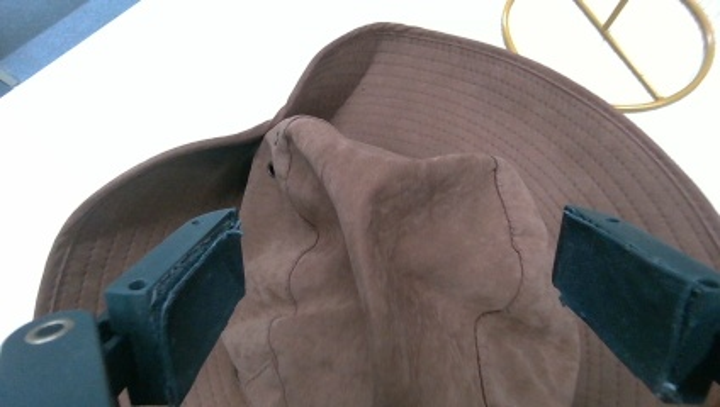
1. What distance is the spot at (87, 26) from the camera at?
Roughly 47.0 in.
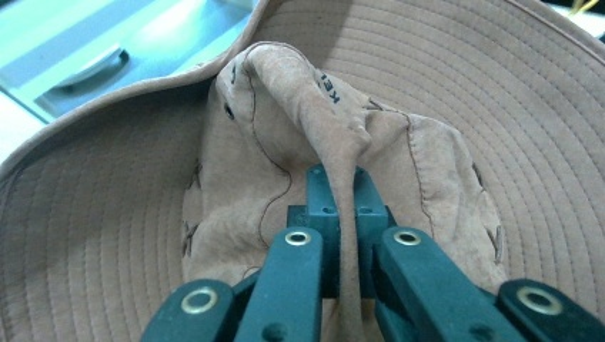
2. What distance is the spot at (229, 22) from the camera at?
Roughly 68.4 in.
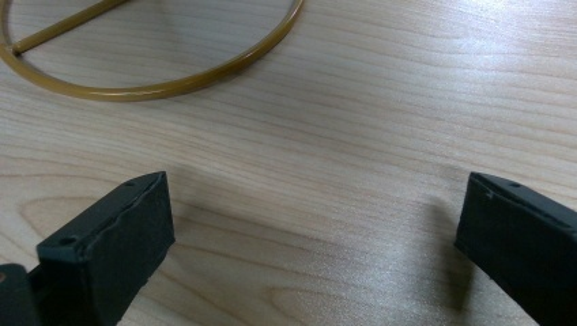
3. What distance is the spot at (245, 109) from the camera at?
Roughly 5.3 in.
